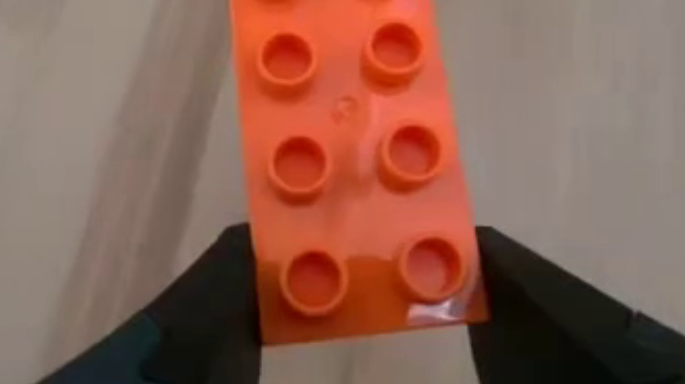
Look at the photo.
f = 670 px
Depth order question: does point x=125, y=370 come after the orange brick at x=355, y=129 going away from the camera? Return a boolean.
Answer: false
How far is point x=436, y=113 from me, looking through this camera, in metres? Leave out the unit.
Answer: 0.102
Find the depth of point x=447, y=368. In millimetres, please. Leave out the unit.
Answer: 156
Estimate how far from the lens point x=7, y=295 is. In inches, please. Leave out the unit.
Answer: 5.9
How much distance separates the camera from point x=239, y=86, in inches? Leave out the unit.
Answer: 4.0
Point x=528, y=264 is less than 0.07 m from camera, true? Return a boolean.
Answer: false
